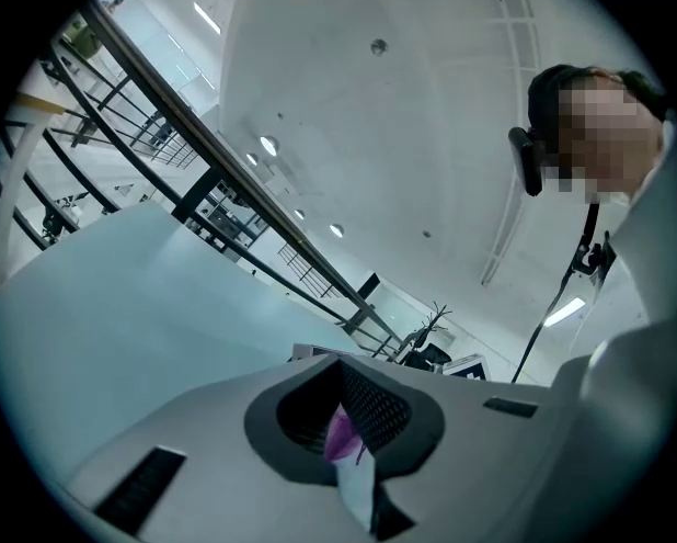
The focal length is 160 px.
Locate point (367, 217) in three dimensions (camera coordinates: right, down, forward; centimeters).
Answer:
(87.0, -162.0, 479.0)

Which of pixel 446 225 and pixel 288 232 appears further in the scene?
pixel 446 225

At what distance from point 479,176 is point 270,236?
796.0 centimetres

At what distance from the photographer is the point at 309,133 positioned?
3.309 m

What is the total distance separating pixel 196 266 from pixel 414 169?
343.9cm

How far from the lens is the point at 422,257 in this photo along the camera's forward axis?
4.461 m

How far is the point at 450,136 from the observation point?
1712 mm

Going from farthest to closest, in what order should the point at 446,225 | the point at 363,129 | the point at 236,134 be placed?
the point at 236,134 → the point at 446,225 → the point at 363,129

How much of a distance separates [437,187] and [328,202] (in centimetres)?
360.8

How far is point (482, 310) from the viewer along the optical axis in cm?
335.1

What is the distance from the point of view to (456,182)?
7.339 feet

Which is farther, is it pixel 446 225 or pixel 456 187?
pixel 446 225

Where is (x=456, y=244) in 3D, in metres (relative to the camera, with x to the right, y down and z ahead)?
(2.675, -0.620, 3.256)

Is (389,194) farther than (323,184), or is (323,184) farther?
(323,184)

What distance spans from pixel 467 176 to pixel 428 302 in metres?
3.083

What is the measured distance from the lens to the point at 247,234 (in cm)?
710.9

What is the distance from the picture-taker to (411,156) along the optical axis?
2440mm

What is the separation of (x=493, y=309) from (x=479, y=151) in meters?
3.642

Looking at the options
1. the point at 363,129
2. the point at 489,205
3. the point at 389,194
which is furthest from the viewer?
the point at 389,194

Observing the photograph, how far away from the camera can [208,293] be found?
0.297m

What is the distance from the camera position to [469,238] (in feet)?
9.437

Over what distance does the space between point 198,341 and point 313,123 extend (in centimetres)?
446.8

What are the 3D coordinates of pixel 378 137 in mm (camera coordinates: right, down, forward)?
(732, -2487, 2520)
